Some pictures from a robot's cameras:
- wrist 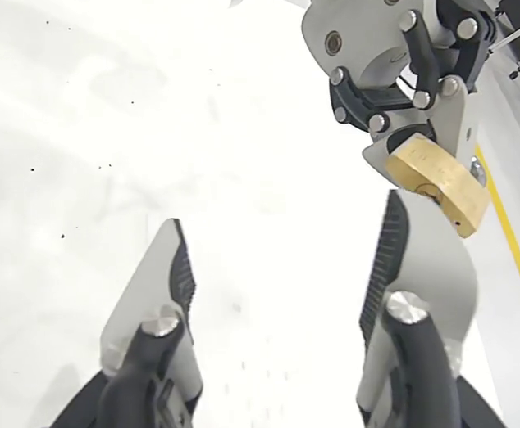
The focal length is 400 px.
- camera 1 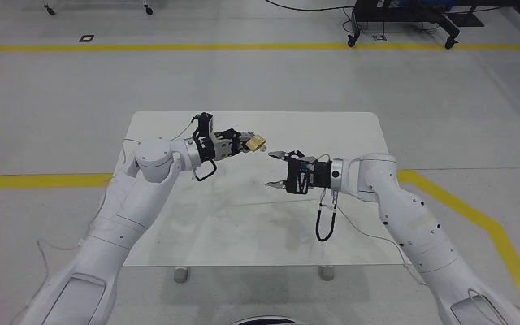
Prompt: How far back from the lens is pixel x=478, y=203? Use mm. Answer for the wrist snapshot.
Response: 167 mm

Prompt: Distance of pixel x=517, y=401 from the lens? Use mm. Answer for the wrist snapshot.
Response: 1470 mm

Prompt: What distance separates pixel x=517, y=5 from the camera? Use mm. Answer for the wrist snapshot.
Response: 3283 mm

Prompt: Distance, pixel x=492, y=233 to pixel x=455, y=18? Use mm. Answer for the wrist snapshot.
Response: 2071 mm

